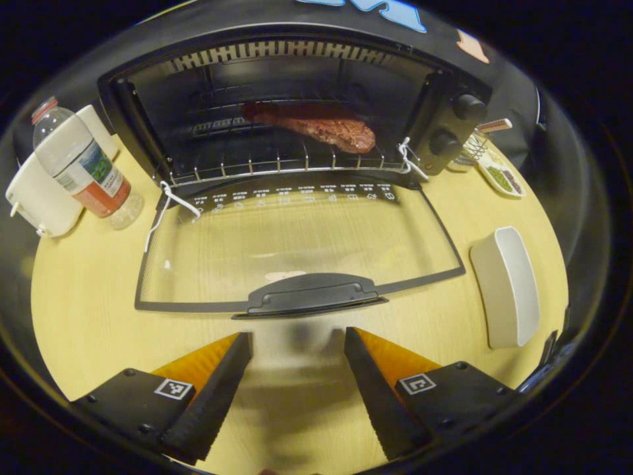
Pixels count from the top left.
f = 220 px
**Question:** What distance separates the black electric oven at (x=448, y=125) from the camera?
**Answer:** 15.9 cm

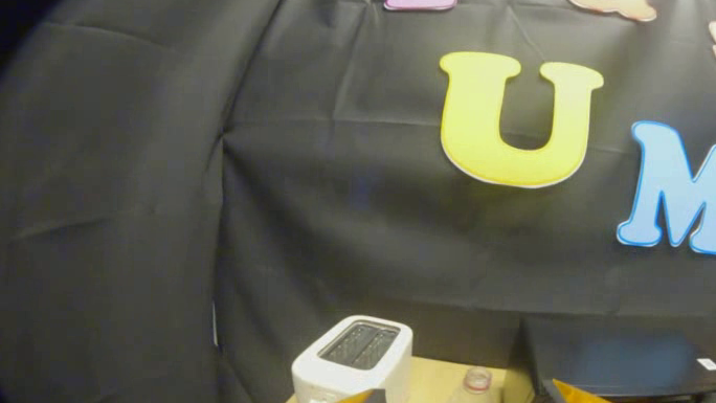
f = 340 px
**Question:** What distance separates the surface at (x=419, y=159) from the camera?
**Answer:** 67.1 cm

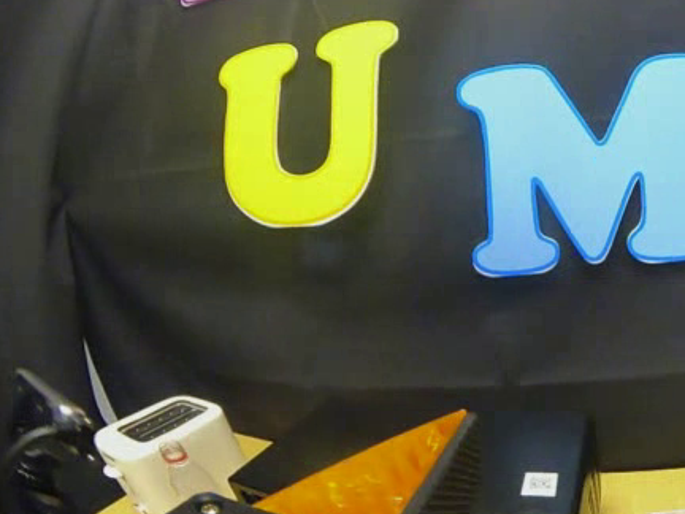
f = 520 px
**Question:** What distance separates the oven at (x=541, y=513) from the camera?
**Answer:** 33.8 cm

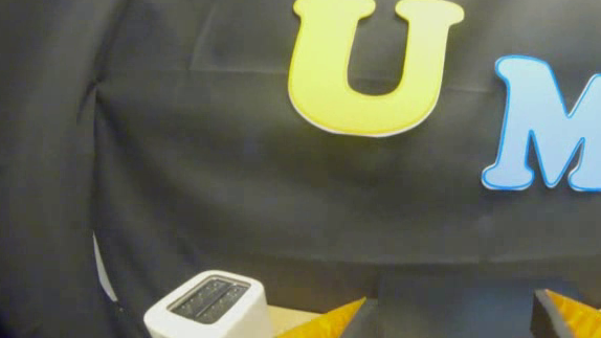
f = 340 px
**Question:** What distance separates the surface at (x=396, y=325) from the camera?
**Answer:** 38.2 cm

